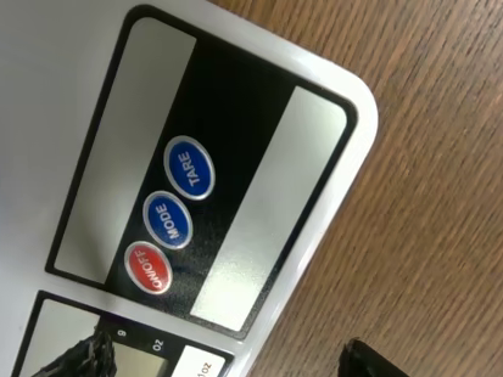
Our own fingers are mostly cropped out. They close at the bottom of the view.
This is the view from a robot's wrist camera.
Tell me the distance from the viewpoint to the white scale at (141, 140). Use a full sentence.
The distance between the lens and the white scale at (141, 140) is 3.6 in.

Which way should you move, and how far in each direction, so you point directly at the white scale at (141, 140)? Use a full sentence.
The gripper is lined up with the white scale at (141, 140) once it moves 0.8 in left and 1.9 in up.

